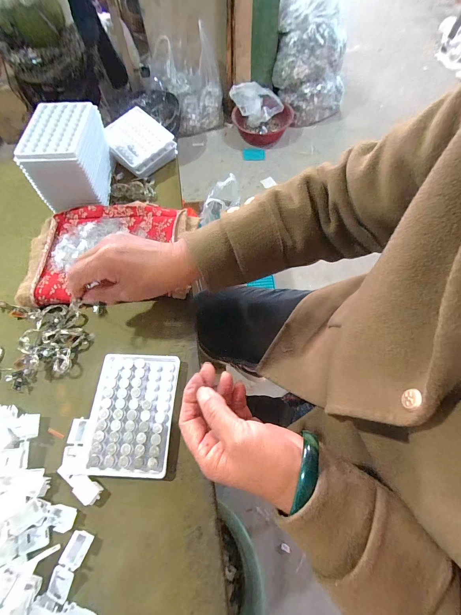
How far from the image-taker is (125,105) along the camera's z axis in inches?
57.09

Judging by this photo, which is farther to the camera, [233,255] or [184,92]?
[184,92]

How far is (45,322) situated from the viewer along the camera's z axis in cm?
36.0

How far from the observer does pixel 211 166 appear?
1.548 m

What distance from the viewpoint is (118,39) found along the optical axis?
56.03 inches

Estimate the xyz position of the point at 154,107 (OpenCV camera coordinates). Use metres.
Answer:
(-0.453, -1.186, 1.557)

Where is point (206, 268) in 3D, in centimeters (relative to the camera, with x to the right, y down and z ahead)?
(-2.7, -4.3, 29.0)

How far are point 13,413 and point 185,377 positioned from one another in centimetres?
20.3

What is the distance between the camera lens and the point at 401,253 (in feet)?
0.609

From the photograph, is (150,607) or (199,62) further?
(199,62)

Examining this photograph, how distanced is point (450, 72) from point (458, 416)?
2.655m

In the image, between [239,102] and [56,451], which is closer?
[56,451]

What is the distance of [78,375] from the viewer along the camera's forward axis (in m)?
0.332

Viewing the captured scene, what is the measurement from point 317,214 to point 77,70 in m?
1.510

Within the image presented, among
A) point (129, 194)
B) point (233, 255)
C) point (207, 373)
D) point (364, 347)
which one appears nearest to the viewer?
point (364, 347)

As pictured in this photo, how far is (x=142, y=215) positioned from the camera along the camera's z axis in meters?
0.416

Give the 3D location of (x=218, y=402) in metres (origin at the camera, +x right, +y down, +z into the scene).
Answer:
(-0.011, 0.083, 0.229)

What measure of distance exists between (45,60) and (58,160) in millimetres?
1250

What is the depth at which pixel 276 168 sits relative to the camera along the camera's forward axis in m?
1.509

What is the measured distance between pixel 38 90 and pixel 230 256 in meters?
1.615

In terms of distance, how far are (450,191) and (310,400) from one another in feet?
0.920

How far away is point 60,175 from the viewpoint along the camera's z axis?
1.264 feet

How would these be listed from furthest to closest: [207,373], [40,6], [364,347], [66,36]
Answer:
[66,36] > [40,6] > [207,373] > [364,347]
